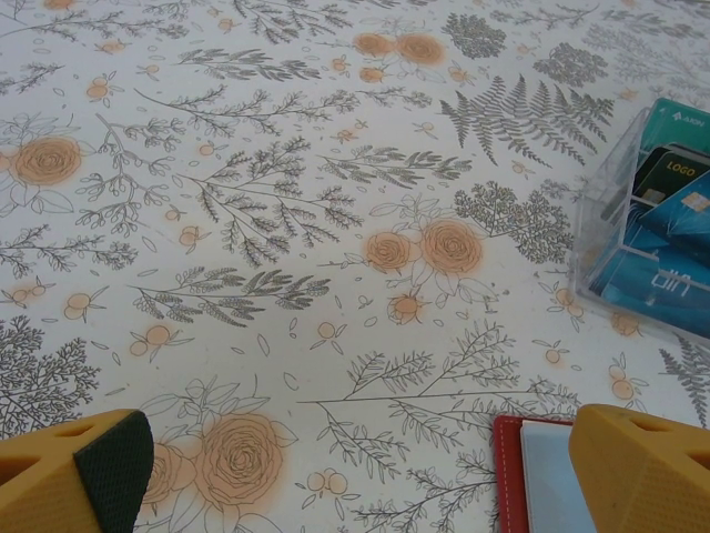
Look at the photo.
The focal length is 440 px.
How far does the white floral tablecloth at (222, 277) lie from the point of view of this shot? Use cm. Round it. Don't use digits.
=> twenty-five centimetres
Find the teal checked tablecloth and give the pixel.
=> teal checked tablecloth not visible
